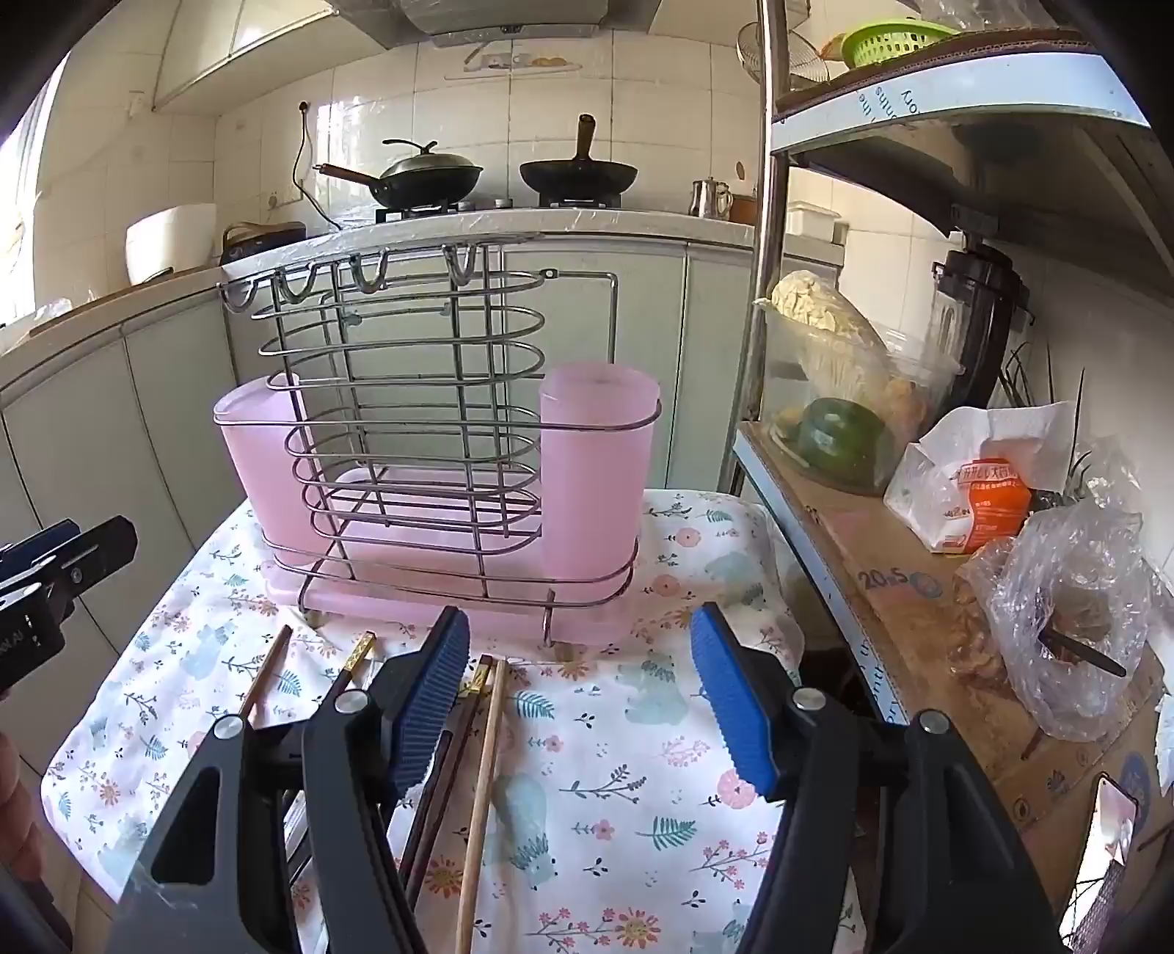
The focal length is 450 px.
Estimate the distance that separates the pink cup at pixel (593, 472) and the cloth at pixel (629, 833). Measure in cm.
18.1cm
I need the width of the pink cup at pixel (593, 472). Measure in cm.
5.3cm
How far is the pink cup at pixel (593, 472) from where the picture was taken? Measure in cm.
21.6cm
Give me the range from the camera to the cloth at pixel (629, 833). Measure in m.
0.176m
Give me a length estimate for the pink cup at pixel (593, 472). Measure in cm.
11.8cm
